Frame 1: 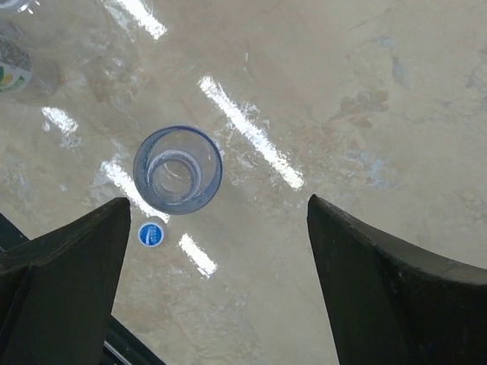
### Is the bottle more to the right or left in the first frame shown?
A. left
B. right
A. left

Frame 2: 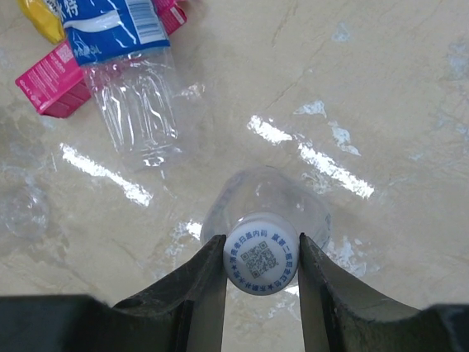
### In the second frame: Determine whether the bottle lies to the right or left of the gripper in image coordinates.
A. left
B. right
A. left

